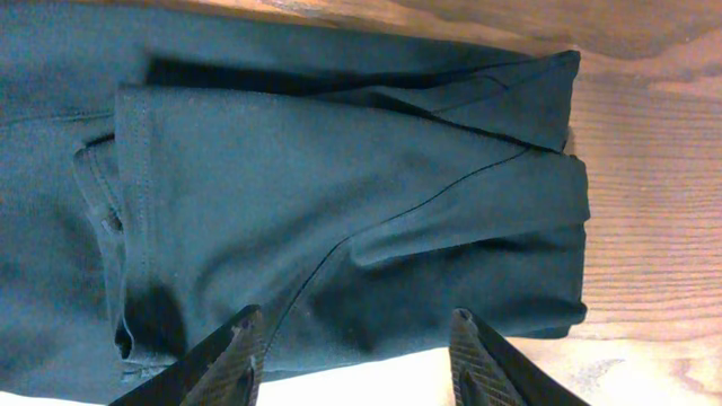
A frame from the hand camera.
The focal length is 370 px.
**Question:** How far does the surface at (46, 301) lie from the point of view of this shot?
**Answer:** Roughly 16.8 cm.

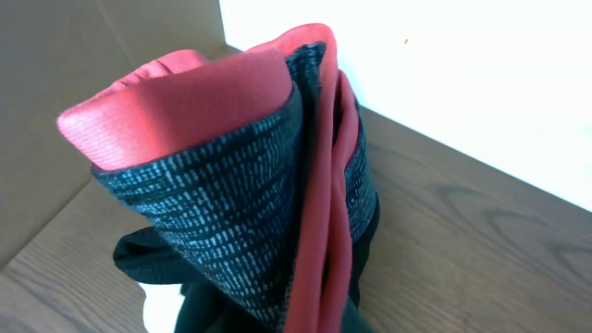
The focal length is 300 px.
**Question:** How far does the surface at (61, 157) lie from the point of view of this shot?
**Answer:** Roughly 43.2 cm.

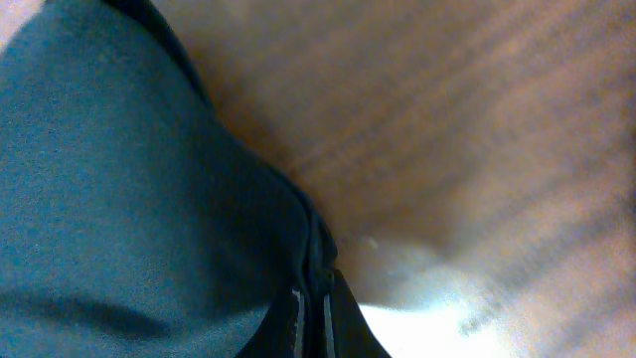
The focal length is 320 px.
**Question:** How far does the surface at (552, 299) lie from the point of view of this shot?
**Answer:** Roughly 8.8 cm.

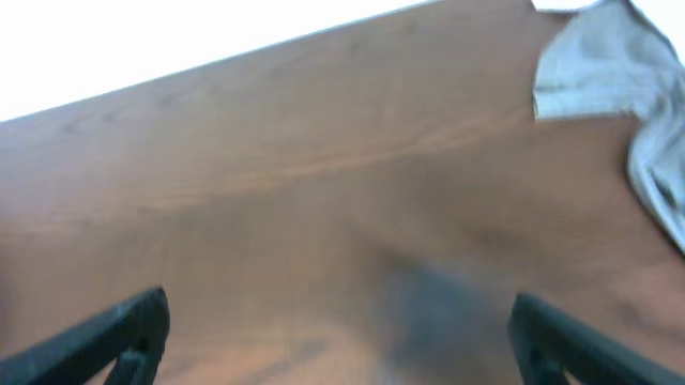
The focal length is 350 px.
**Question:** How far does the surface at (239, 149) lie from the point of view of this shot?
**Answer:** Roughly 45.2 cm.

